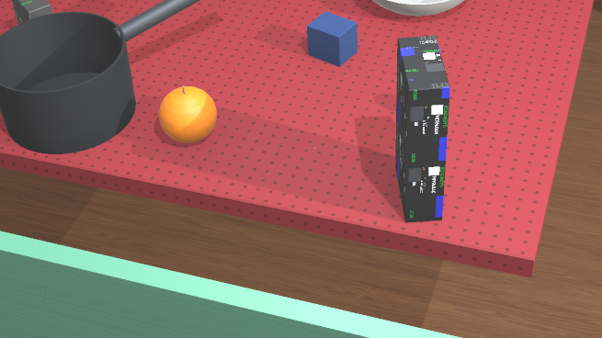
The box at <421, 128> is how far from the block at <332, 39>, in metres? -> Roughly 0.32 metres.
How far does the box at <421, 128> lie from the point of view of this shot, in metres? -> The box at <421, 128> sits about 0.99 metres away.
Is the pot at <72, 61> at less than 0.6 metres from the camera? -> Nope.
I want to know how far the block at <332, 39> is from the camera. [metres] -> Close to 1.27 metres.
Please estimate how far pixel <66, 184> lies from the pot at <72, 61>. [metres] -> Looks like 1.16 metres.
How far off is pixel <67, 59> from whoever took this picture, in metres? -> The camera is 1.29 metres from pixel <67, 59>.
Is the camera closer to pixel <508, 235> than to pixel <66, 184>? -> Yep.
